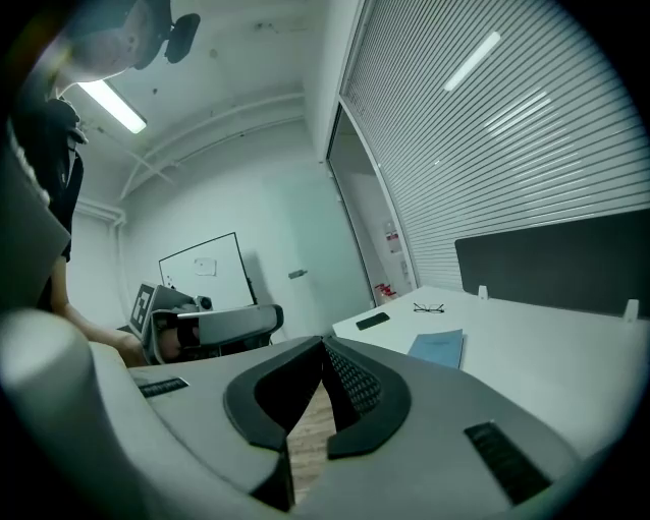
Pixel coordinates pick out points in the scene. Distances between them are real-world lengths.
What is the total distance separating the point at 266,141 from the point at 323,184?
4.205 feet

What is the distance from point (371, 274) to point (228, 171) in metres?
2.548

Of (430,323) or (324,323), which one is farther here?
(324,323)

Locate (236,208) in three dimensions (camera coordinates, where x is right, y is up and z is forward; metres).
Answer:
(-1.224, 0.720, 1.913)

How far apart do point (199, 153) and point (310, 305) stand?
2.937 meters

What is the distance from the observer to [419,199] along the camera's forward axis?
720mm

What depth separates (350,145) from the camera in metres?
2.150

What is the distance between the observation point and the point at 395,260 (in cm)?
203.6

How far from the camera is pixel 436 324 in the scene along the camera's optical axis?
457 millimetres

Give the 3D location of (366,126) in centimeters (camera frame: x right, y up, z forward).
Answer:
(29.0, 94.1, 86.3)

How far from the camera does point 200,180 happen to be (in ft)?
5.996

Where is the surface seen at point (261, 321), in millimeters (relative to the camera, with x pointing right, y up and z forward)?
(-56, -54, 126)

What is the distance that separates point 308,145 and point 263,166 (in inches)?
30.54

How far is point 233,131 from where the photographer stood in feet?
5.721

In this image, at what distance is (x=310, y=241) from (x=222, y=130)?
2190 mm

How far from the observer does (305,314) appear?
178.2cm

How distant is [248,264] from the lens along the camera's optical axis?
1.925 metres

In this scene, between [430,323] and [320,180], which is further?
[320,180]

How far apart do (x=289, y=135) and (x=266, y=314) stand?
2829 millimetres

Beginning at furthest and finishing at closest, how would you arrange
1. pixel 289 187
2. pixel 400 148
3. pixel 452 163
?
pixel 289 187, pixel 400 148, pixel 452 163

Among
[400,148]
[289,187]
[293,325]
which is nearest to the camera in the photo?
[400,148]

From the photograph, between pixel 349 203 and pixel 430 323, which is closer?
pixel 430 323

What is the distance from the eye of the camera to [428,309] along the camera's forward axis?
22.10 inches
